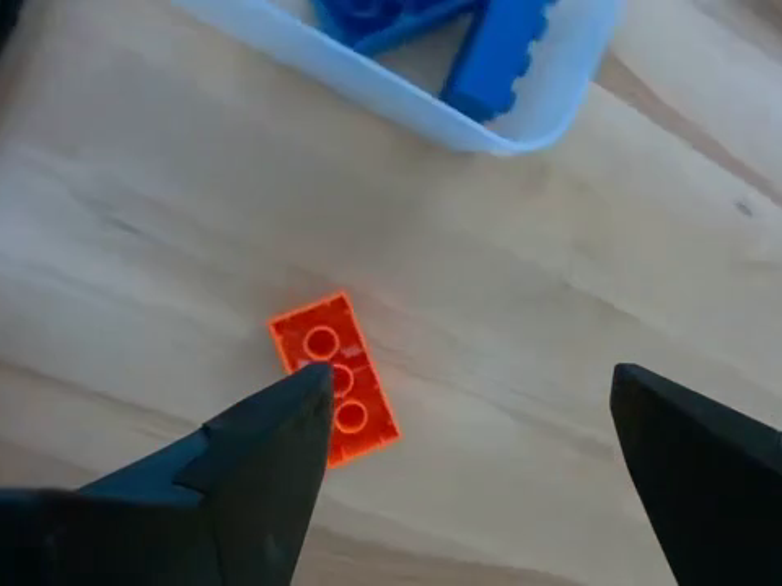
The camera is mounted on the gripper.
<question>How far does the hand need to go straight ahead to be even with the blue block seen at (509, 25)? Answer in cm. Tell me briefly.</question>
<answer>11.9 centimetres in the pointing direction.</answer>
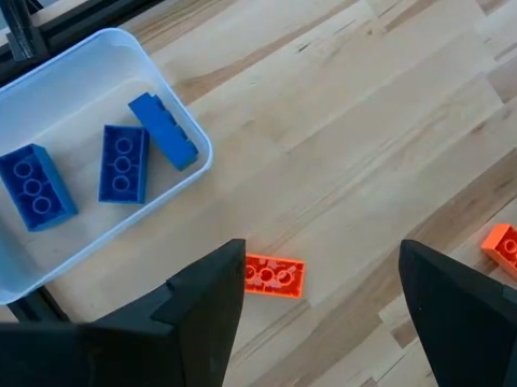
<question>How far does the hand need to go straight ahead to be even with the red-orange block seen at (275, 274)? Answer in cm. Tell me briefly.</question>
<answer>16.7 centimetres in the pointing direction.</answer>
